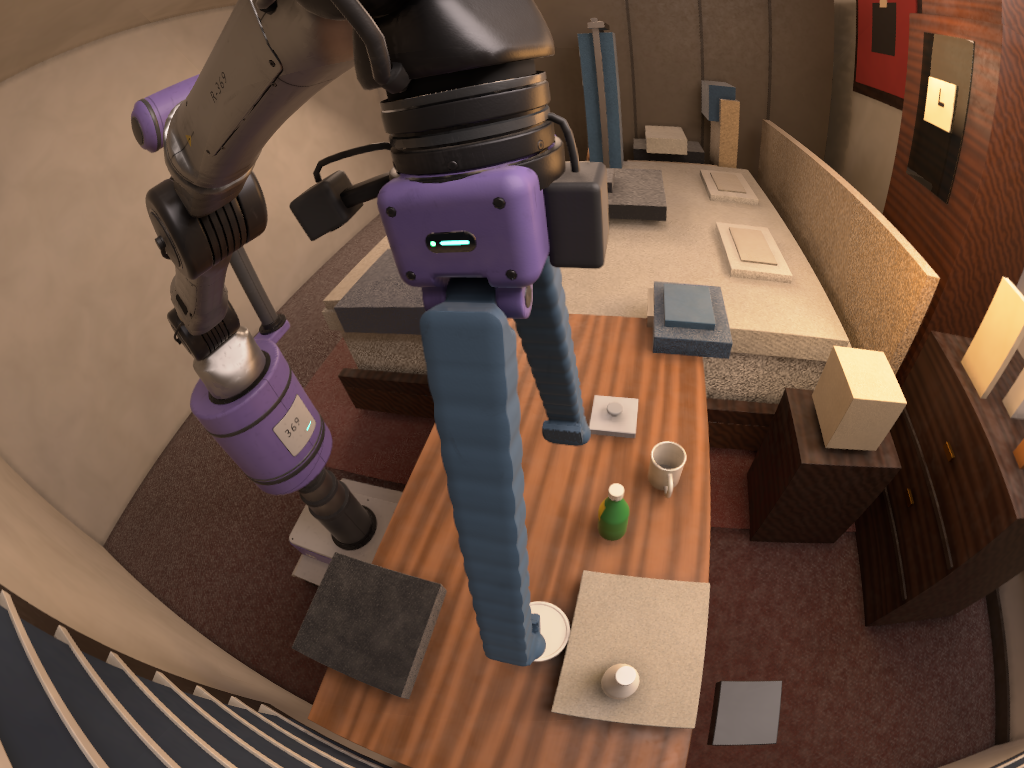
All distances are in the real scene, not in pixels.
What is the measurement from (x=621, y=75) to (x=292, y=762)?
13.034 feet

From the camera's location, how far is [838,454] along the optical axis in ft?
3.46

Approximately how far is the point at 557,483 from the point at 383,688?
56.9 cm

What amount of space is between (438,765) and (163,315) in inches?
120.29

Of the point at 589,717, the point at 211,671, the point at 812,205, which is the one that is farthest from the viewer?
the point at 812,205

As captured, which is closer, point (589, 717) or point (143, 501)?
point (589, 717)

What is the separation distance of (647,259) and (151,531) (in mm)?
3092

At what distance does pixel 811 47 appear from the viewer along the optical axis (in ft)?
6.57

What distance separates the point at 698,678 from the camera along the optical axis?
549mm

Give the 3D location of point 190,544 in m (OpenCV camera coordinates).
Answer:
(-1.735, 0.866, 1.752)

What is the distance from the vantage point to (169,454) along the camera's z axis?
7.441ft

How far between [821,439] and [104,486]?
3689 millimetres

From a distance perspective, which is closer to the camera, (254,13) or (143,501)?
(254,13)

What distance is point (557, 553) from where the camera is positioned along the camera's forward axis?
2.693 ft

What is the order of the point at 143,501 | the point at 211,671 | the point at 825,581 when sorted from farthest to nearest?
the point at 143,501 > the point at 825,581 > the point at 211,671

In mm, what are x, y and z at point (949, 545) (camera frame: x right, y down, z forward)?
(1287, 475, 725)

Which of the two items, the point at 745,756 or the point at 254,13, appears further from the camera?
the point at 745,756

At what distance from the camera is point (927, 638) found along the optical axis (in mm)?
906

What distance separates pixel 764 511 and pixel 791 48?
3.37 m

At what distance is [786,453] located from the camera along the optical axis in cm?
120.5

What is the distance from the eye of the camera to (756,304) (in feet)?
4.73

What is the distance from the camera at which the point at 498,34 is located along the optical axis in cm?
10.0

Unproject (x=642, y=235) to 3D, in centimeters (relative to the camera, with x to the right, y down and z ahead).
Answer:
(62.9, -71.6, 192.5)
